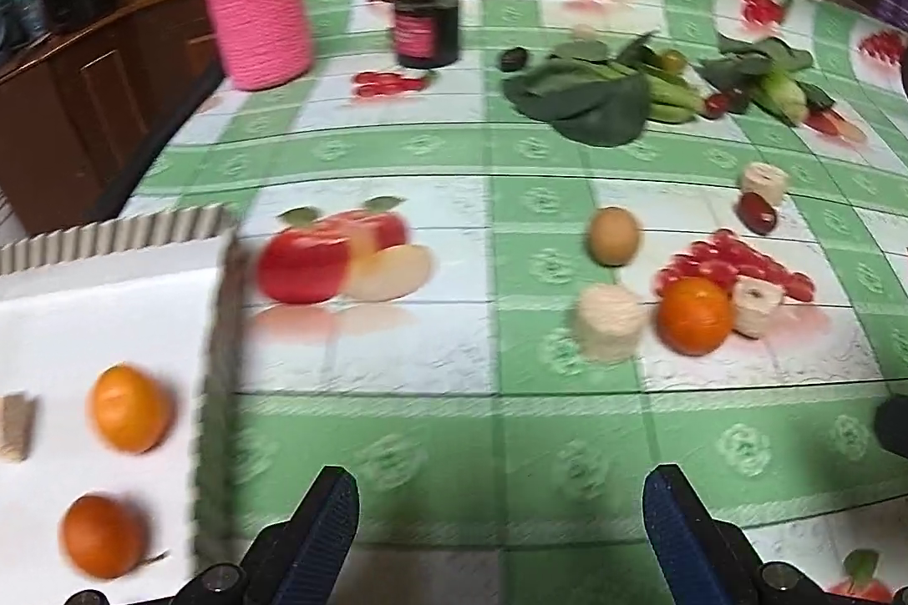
1. in this photo, which way does the brown egg-like fruit near (615, 235) have to slide to end up at the striped tray near (66, 310): right or left?
Left
2. Is the brown egg-like fruit near (615, 235) too broad to fit between fingers with a 1 cm opening? (yes/no)
Yes
3. The loose orange near (694, 315) doesn't move. Which way, right or left, does the striped tray near (66, 310) need to travel in the image to reach it?
Right
